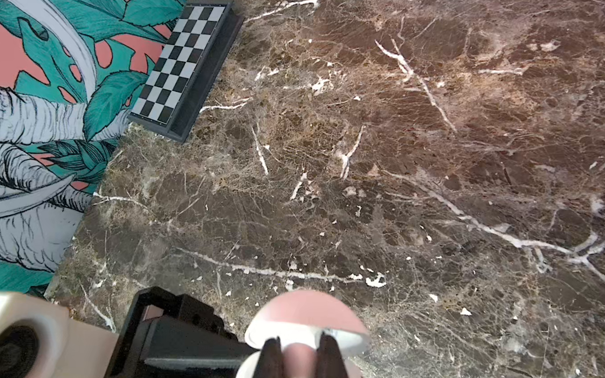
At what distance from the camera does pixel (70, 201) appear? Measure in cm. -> 59 centimeters
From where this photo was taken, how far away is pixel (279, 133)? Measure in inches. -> 17 inches
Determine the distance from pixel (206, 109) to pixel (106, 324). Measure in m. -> 0.36 meters
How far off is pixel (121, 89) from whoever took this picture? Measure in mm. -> 624 millimeters
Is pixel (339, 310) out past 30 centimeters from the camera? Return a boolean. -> false
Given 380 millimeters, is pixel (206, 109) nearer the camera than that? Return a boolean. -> false
